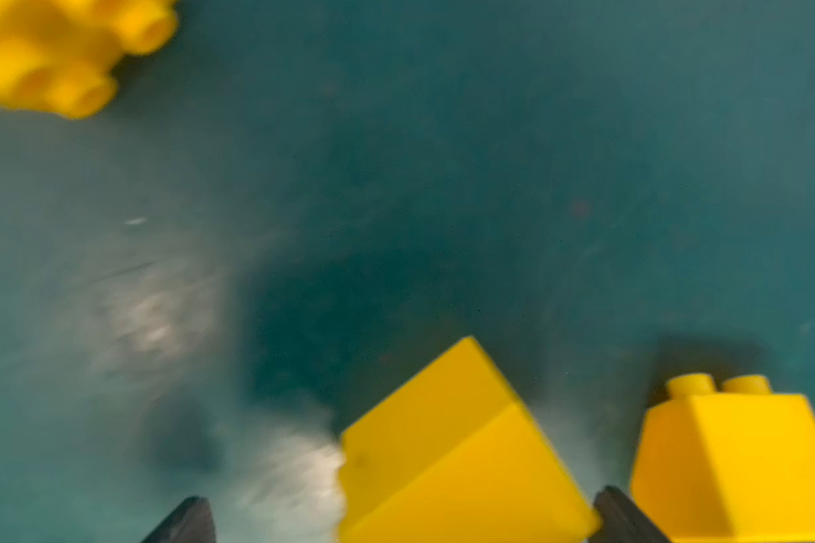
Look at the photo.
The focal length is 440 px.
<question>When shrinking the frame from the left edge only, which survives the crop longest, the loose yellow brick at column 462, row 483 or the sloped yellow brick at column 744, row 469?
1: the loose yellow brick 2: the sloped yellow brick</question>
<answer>2</answer>
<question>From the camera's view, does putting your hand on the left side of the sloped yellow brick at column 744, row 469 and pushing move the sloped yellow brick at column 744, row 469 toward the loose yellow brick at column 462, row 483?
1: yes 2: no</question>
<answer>2</answer>
